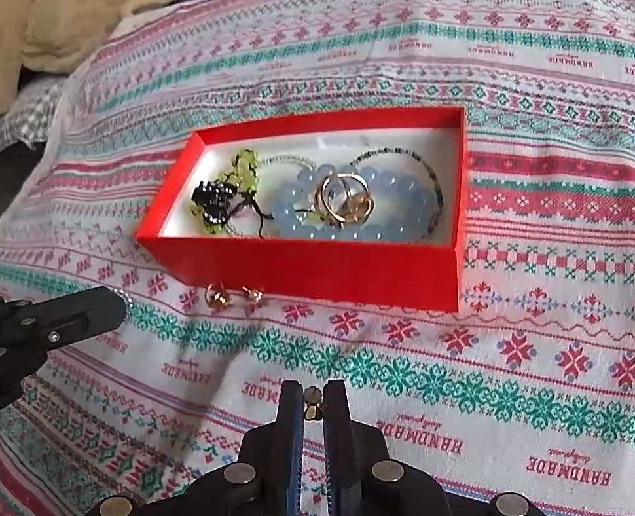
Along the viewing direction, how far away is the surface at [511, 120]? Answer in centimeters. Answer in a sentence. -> Along the camera's viewing axis, the surface at [511, 120] is 24.2 centimeters out.
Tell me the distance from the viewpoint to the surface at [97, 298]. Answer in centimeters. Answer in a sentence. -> The depth of the surface at [97, 298] is 16.7 centimeters.
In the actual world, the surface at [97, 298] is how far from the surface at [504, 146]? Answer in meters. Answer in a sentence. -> The direct distance between the surface at [97, 298] and the surface at [504, 146] works out to 0.252 meters.
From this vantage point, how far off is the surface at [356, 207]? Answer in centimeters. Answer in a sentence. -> The estimated depth of the surface at [356, 207] from the camera is 20.1 centimeters.
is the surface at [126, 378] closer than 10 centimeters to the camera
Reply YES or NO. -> NO
